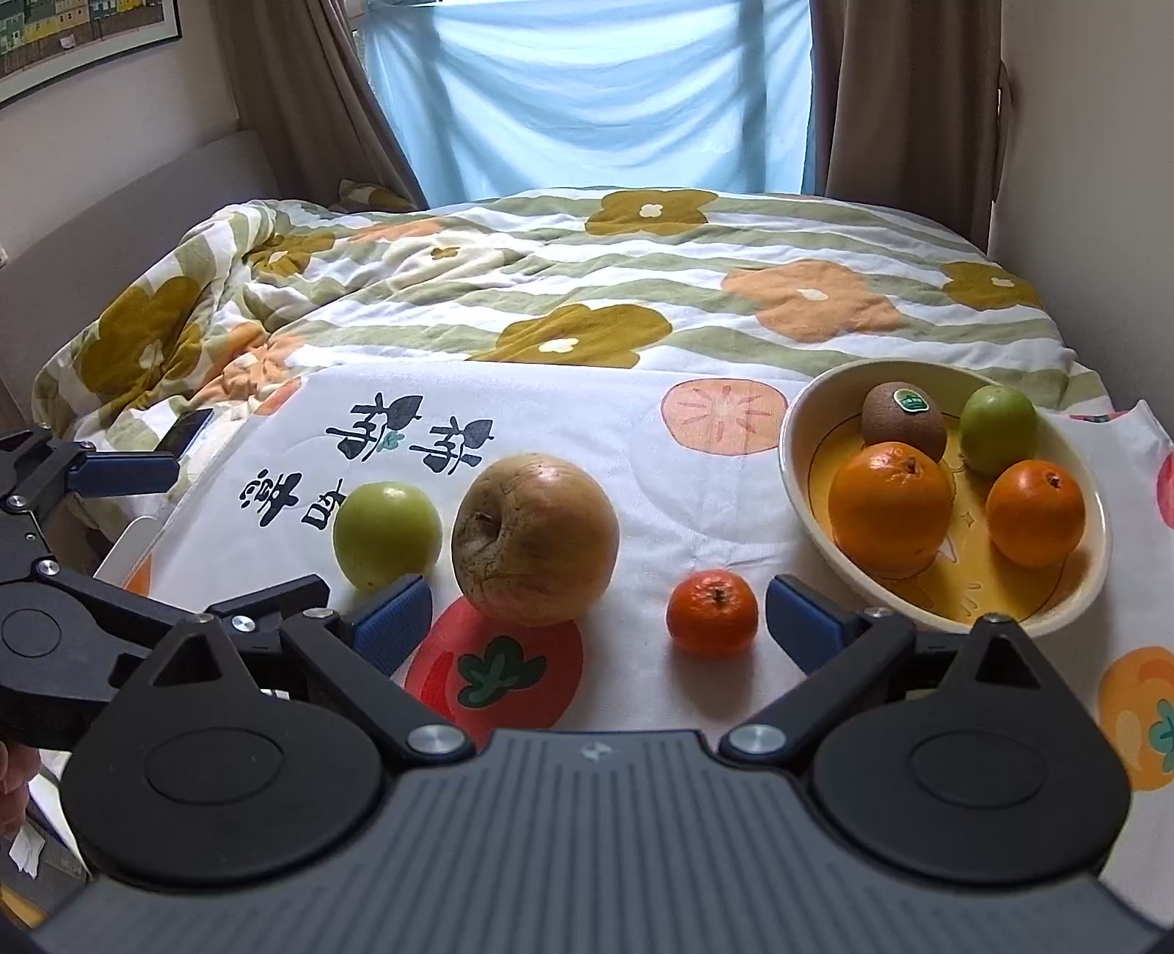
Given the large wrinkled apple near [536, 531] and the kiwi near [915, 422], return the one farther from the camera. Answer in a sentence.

Depth comparison of the large wrinkled apple near [536, 531] and the kiwi near [915, 422]: the farther is the kiwi.

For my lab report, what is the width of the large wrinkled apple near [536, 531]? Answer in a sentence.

The width across the large wrinkled apple near [536, 531] works out to 69 mm.

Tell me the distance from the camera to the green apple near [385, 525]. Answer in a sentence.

The green apple near [385, 525] has a depth from the camera of 237 mm.

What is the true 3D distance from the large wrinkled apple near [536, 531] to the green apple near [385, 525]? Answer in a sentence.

In the real scene, the large wrinkled apple near [536, 531] and the green apple near [385, 525] are separated by 82 mm, point to point.

